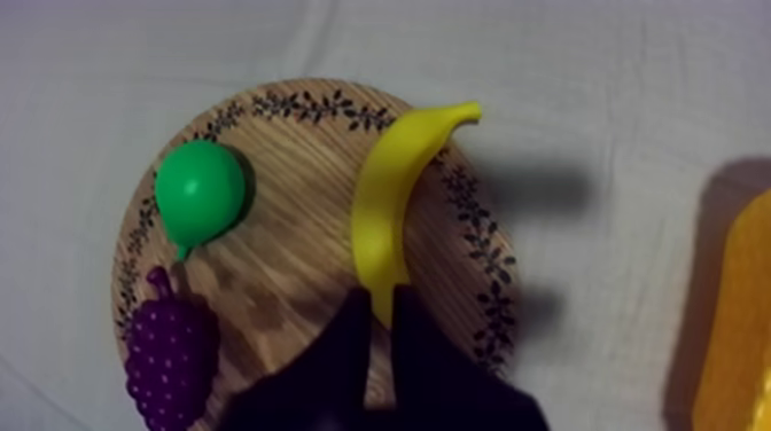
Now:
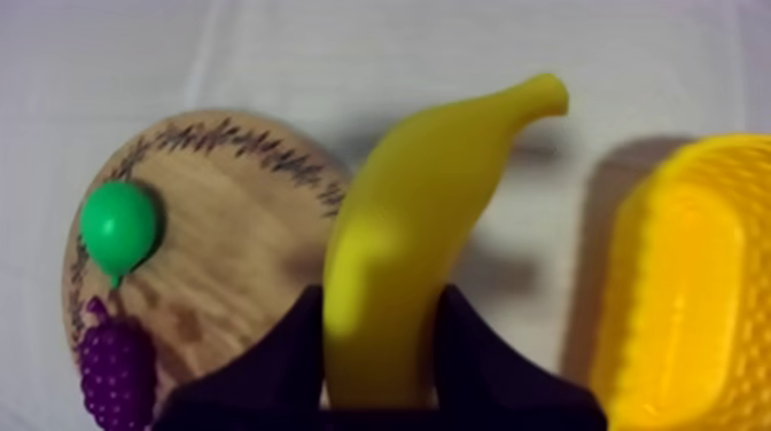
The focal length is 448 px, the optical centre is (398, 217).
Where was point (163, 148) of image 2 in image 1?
[259, 114]
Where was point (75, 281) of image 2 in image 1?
[131, 249]
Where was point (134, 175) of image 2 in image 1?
[221, 140]
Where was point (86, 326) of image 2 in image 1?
[140, 299]
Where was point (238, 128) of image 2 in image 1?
[350, 102]
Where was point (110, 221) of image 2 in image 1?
[194, 182]
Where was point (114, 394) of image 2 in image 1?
[165, 379]
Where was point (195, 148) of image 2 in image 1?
[298, 118]
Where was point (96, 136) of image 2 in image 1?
[179, 97]
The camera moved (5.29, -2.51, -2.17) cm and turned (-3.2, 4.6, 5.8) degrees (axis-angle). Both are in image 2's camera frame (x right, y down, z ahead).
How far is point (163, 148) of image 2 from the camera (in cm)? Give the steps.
In image 1: (259, 114)
Lens distortion: too large to triangulate
Depth ≈ 31.4 cm
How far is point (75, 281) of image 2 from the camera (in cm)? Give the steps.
In image 1: (131, 249)
Lens distortion: too large to triangulate
Depth ≈ 31.8 cm
